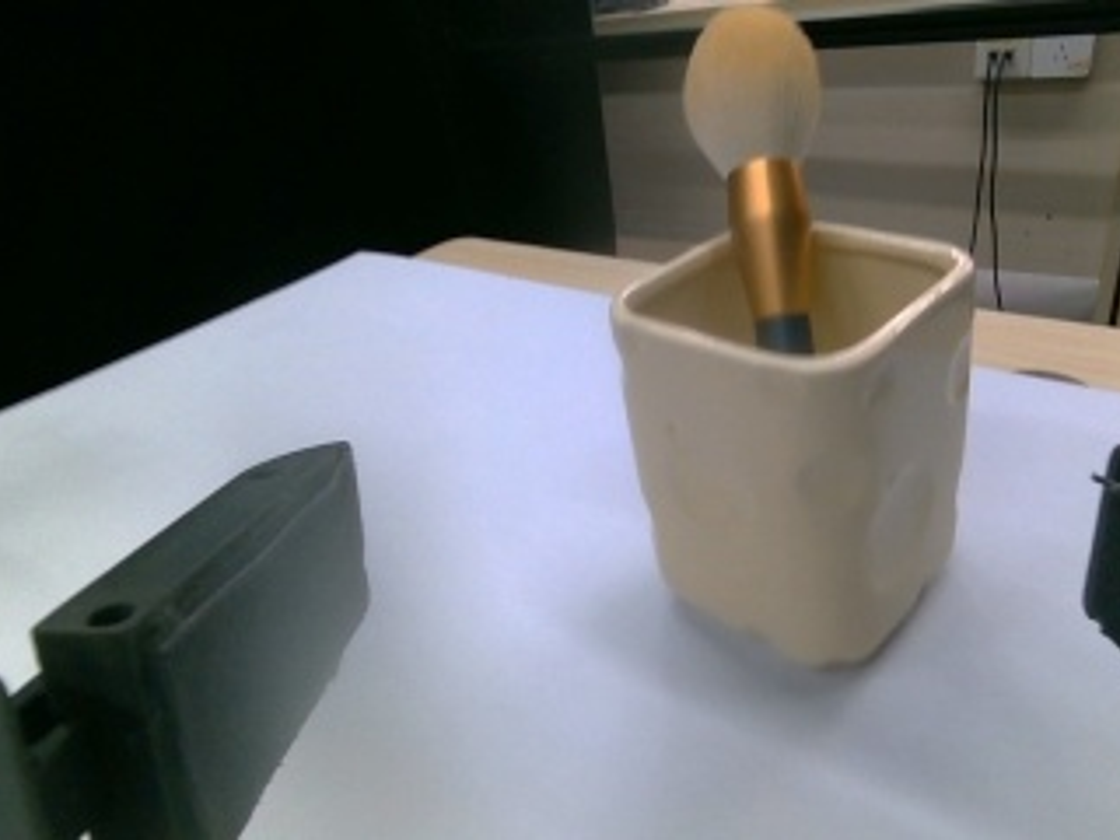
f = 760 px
If y grows downward from the top of the photo, does the gold ferrule have a bigger y than the cup?
(A) yes (B) no
=> (B)
If pixels are streamed from the bottom row upward, does the cup arrive after the gold ferrule?
(A) yes (B) no
=> (B)
